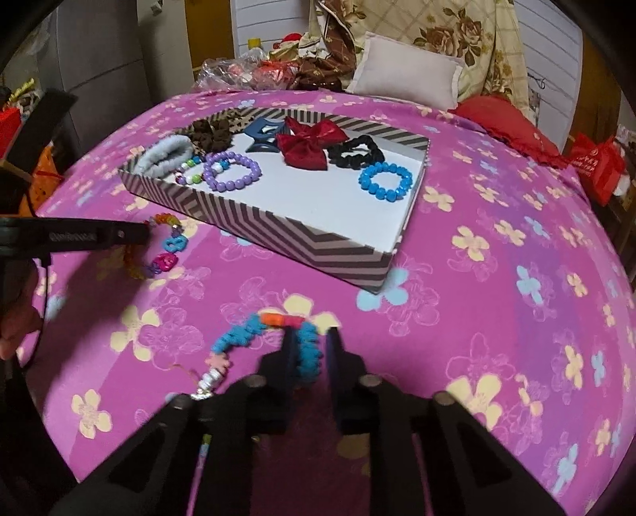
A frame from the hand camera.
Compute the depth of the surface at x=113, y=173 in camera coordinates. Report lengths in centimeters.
That's 30.8cm.

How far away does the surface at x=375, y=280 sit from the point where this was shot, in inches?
The camera is 5.4in from the surface at x=375, y=280.

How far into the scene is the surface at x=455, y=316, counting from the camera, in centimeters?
About 13.5cm from the camera.

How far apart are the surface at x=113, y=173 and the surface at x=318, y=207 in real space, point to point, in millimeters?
roughly 394mm

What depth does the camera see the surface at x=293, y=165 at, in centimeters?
24.5cm or so.

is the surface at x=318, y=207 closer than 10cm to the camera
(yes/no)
No

